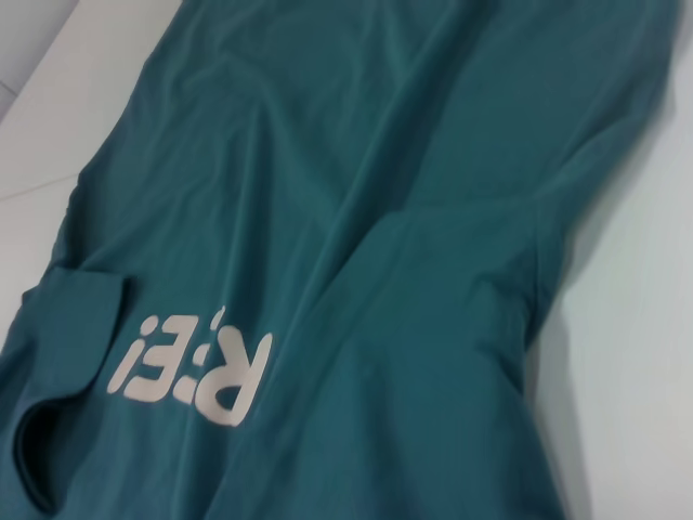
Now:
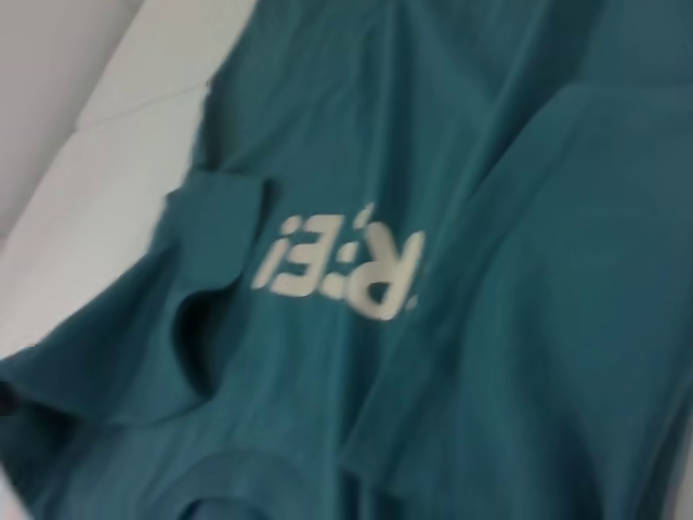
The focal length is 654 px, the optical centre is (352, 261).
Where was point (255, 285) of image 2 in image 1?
[109, 389]
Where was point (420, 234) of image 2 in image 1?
[270, 336]
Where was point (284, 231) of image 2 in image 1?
[141, 332]
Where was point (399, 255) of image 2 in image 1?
[248, 358]
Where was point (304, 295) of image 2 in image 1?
[156, 400]
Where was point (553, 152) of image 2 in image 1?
[386, 260]
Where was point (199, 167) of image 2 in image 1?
[60, 264]
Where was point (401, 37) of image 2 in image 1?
[262, 142]
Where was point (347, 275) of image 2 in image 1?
[199, 379]
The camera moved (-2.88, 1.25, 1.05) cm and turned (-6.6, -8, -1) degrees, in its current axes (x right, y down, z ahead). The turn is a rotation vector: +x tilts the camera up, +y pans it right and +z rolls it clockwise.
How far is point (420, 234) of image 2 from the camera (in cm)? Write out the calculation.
Match in image 1: (270, 336)
Lens distortion: small
Corrected for the turn = (270, 336) rotated by (6.6, 8, 1) degrees = (361, 259)
Parallax in x = 361 - 420 = -59 px
Pixels from centre = 361 - 352 = 9 px
Depth = (focal length * move right - pixels from centre * move ahead) / parallax = (654 * (-2.88) - 9 * 1.05) / (-59) = (-1883.52 - 9.45) / (-59) = -1892.97 / (-59) = 32.1 cm
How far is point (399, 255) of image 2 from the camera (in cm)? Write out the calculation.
Match in image 1: (248, 358)
Lens distortion: small
Corrected for the turn = (248, 358) rotated by (6.6, 8, 1) degrees = (340, 280)
Parallax in x = 340 - 399 = -59 px
Pixels from centre = 340 - 352 = -12 px
Depth = (focal length * move right - pixels from centre * move ahead) / parallax = (654 * (-2.88) - (-12) * 1.05) / (-59) = (-1883.52 - (-12.6)) / (-59) = -1870.92 / (-59) = 31.7 cm
